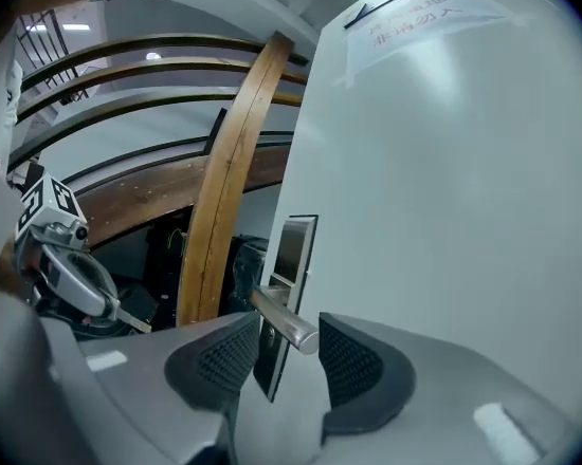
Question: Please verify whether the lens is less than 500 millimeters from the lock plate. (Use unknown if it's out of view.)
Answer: Yep

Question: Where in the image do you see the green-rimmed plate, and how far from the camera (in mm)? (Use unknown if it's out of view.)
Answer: unknown

